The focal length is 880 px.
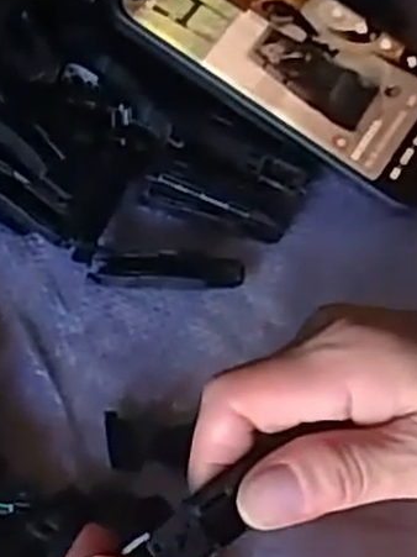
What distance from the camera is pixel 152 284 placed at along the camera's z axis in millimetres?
376

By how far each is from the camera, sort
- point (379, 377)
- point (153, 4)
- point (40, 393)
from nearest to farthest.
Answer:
1. point (379, 377)
2. point (40, 393)
3. point (153, 4)

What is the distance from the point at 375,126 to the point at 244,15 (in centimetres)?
7.8

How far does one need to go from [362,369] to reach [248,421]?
0.113 feet

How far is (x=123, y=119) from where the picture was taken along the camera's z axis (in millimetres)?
389

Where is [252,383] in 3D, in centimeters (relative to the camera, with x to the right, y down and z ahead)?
(1.2, 3.0, 25.1)

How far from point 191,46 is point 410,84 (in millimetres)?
101

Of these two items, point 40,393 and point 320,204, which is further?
point 320,204

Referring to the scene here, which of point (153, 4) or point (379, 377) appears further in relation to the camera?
point (153, 4)

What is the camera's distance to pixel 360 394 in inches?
9.83

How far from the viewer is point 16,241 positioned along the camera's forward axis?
387 mm

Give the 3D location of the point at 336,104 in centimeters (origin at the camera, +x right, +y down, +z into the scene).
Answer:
(5.6, -7.7, 40.6)

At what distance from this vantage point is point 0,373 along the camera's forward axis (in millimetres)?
347

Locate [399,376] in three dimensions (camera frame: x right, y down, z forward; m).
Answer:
(0.051, 0.027, 0.248)

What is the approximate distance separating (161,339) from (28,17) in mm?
154

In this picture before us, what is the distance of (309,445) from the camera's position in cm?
24.8

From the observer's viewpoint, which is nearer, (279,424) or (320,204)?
(279,424)

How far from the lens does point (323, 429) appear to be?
25.2 centimetres

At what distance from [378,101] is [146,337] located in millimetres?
151

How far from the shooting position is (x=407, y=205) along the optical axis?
1.302ft

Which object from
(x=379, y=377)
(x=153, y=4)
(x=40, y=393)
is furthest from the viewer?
(x=153, y=4)

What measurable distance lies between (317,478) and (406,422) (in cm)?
2.9

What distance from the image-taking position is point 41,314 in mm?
369
